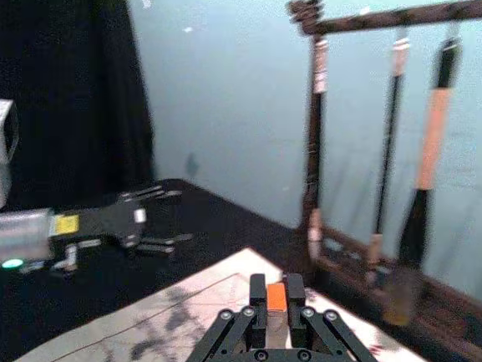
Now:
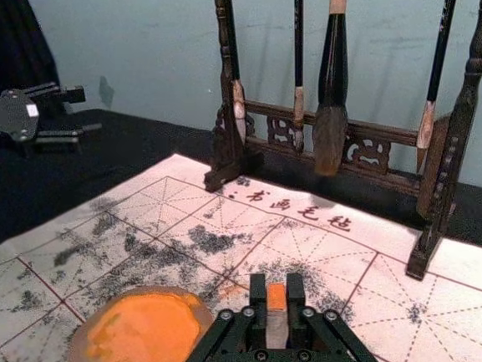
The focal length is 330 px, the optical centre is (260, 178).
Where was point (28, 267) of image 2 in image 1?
[109, 357]
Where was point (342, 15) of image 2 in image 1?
[427, 191]
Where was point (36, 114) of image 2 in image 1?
[141, 220]
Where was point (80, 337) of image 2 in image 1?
out of view
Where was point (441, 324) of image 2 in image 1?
out of view
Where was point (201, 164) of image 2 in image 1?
[269, 265]
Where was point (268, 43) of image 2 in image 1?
[349, 162]
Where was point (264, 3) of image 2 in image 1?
[349, 128]
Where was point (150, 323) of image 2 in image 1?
out of view
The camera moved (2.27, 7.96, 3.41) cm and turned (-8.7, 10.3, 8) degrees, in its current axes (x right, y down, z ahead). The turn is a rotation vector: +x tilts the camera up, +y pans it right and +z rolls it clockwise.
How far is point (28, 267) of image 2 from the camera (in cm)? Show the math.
Match in image 1: (109, 357)
Lens distortion: small
Corrected for the turn = (109, 357) rotated by (8.7, -10.3, -8) degrees = (70, 333)
Disparity in y = 333 - 267 = 66 px
Pixels from centre = 333 - 178 = 155 px
Depth = (focal length × move down - pixels from centre × move ahead) / disparity = (330 × 7.96 - 155 × 3.41) / 66 = (2626.8 - 528.55) / 66 = 2098.25 / 66 = 31.8 cm
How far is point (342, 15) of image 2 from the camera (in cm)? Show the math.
Match in image 1: (427, 191)
Lens distortion: small
Corrected for the turn = (427, 191) rotated by (8.7, -10.3, -8) degrees = (356, 124)
Disparity in y = 124 - 15 = 109 px
Pixels from centre = 124 - 178 = -54 px
Depth = (focal length × move down - pixels from centre × move ahead) / disparity = (330 × 7.96 - (-54) × 3.41) / 109 = (2626.8 - (-184.14)) / 109 = 2810.94 / 109 = 25.8 cm
